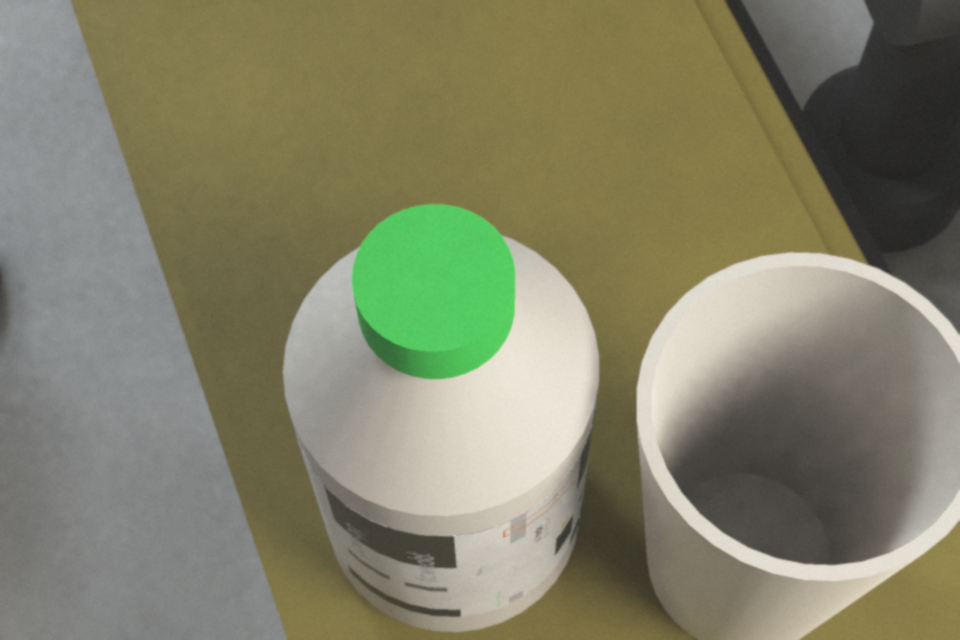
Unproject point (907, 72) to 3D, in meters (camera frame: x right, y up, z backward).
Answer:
(0.143, 0.083, -0.547)

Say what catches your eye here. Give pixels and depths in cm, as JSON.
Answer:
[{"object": "cup", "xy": [794, 443], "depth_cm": 40.0}]

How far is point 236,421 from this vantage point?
432 millimetres

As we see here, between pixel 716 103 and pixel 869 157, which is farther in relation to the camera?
pixel 869 157

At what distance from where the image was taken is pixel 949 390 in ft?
1.092

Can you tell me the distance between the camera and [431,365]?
299 mm

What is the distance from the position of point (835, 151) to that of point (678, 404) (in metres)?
0.274

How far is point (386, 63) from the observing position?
0.478 metres

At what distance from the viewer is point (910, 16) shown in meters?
0.500

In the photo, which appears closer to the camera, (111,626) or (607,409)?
(607,409)

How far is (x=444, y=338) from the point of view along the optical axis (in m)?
0.294

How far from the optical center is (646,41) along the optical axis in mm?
481

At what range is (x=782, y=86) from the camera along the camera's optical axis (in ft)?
1.848

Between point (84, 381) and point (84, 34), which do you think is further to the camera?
point (84, 381)

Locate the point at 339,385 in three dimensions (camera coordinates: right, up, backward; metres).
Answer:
(-0.027, -0.013, -0.320)

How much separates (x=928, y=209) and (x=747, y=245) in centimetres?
17.8

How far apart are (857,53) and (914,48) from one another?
5.45 inches

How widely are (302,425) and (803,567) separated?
0.102 metres
